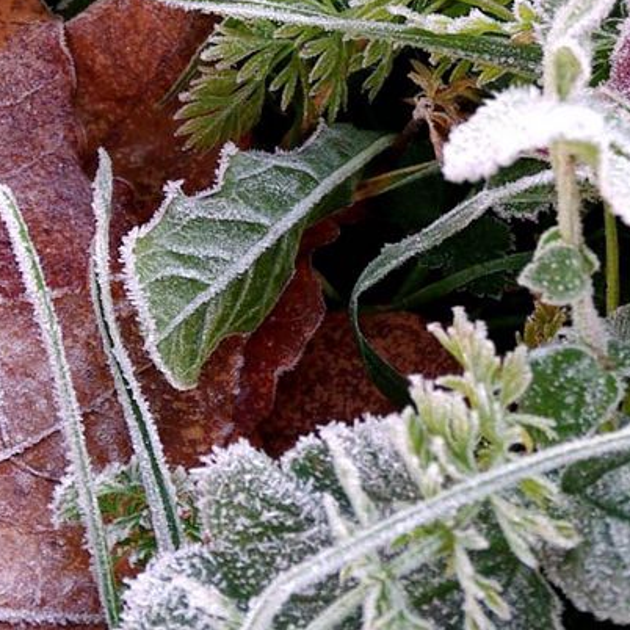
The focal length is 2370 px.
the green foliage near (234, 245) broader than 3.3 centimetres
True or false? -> False
